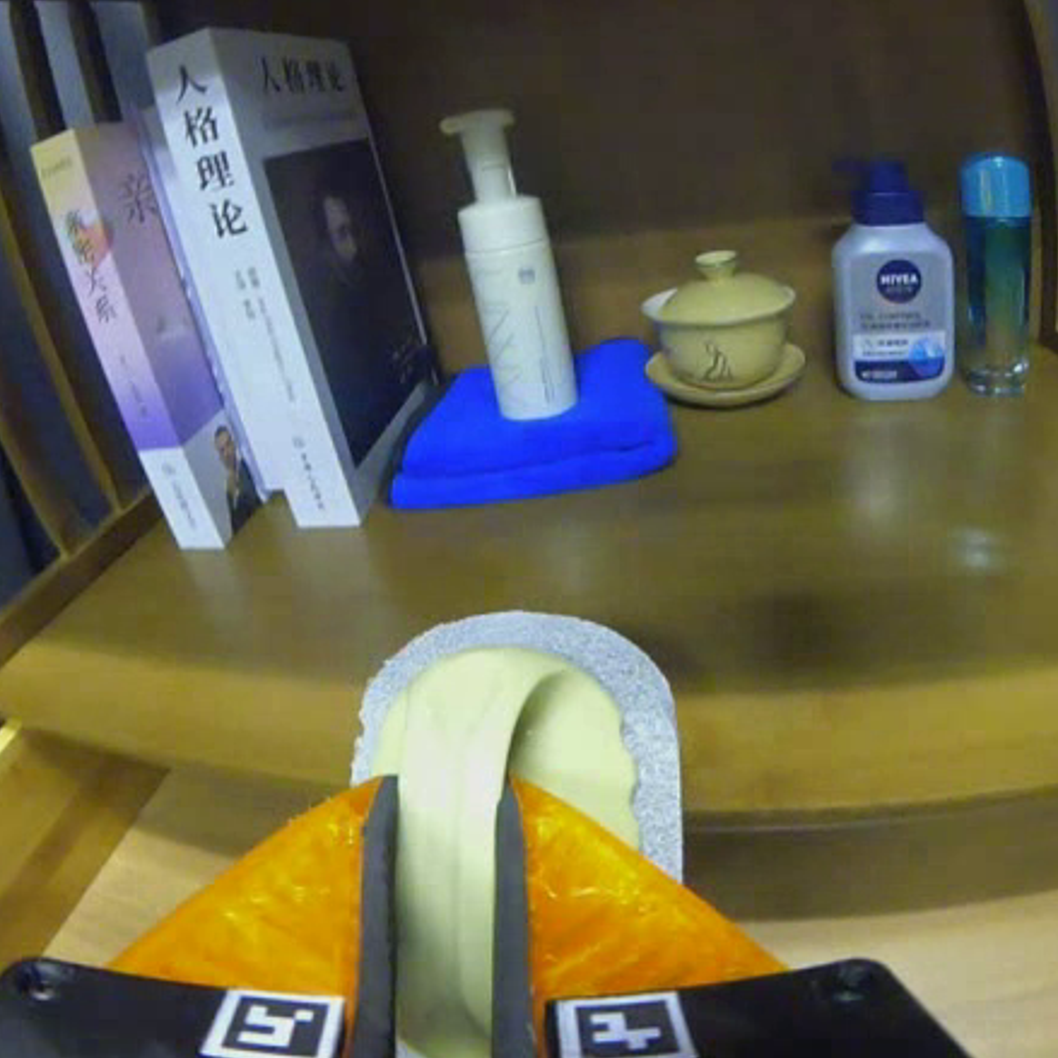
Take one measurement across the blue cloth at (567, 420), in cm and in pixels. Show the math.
Actual span ≈ 13.0 cm
Edge pixels: (402, 455), (664, 400)
Span in pixels = √((664 − 402)² + (455 − 400)²) = 268 px
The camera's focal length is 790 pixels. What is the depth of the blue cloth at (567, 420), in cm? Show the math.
Distance = focal length × actual span / span in pixels = 790 × 13.0 / 268 = 38.3 cm
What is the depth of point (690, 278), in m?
0.454
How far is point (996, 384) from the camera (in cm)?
35.0
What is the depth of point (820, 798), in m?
0.177
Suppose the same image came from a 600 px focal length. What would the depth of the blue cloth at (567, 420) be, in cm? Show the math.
Distance = focal length × actual span / span in pixels = 600 × 13.0 / 268 = 29.1 cm
